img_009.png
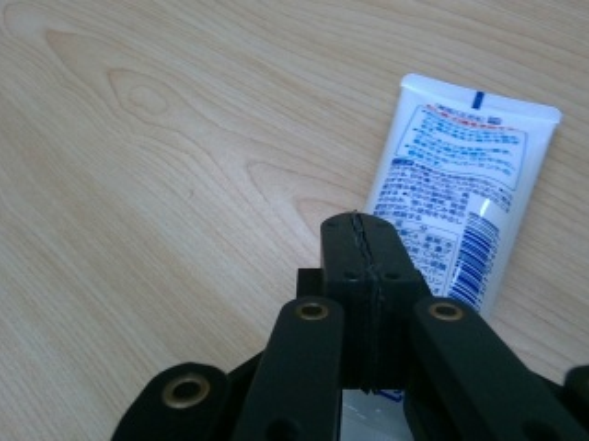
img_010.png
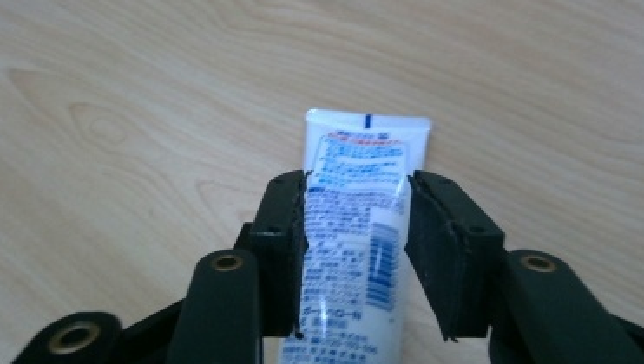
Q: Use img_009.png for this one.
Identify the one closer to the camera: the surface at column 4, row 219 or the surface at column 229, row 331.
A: the surface at column 229, row 331
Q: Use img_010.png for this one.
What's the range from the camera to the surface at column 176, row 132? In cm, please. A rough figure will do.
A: 20 centimeters
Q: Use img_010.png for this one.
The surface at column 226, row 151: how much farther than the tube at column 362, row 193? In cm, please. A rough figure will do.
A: 4 centimeters
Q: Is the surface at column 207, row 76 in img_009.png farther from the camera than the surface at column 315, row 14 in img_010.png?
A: no
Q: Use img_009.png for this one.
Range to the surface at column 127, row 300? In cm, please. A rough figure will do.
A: 15 centimeters
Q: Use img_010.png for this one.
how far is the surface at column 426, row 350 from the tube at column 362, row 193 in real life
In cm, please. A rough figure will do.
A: 7 centimeters
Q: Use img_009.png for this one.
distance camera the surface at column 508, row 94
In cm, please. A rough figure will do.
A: 16 centimeters
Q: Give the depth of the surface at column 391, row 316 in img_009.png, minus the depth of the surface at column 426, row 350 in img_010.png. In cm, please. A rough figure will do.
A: -7 centimeters
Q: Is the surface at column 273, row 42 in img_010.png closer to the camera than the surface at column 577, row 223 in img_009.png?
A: no
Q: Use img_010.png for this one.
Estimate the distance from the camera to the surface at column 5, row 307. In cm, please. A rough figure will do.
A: 17 centimeters
